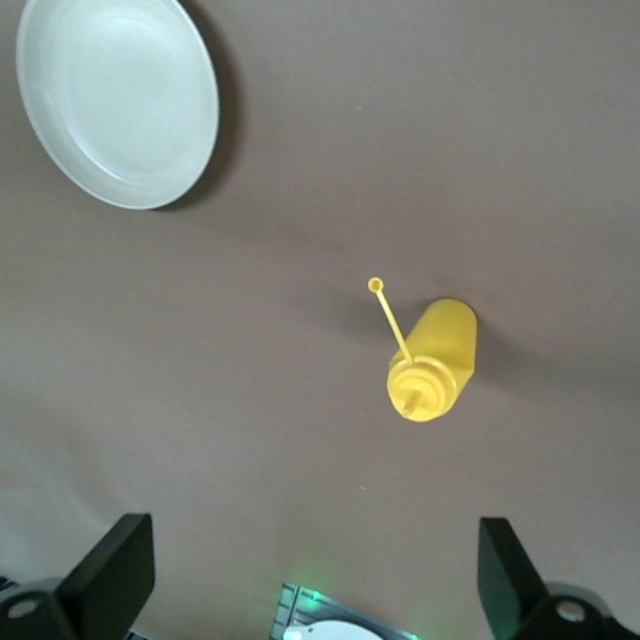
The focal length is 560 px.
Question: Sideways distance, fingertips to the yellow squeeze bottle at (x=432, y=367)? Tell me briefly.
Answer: From here, 6.4cm right.

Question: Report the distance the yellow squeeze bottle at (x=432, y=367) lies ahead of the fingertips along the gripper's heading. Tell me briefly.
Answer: That'd be 21.7cm.

